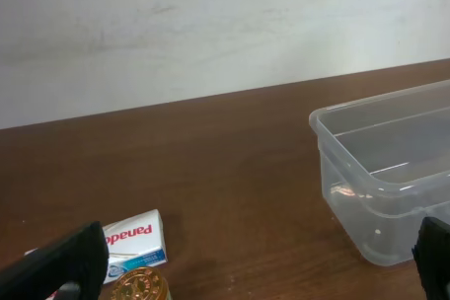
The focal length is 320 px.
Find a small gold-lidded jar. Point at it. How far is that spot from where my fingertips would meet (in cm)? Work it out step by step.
Where the fingertips would meet: at (260, 236), depth ≈ 9.5 cm
Small gold-lidded jar: at (141, 284), depth ≈ 22.1 cm
Forward = object depth − fingertip depth = 22.1 − 9.5 = 12.6 cm
Right of the fingertips ≈ -8.4 cm
Down from the fingertips ≈ 7.9 cm
Distance = √(forward² + right² + down²) = √(12.6² + (-8.4)² + 7.9²) = 17.1 cm
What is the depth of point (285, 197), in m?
0.360
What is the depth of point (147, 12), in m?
0.536
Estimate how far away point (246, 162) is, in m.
0.424
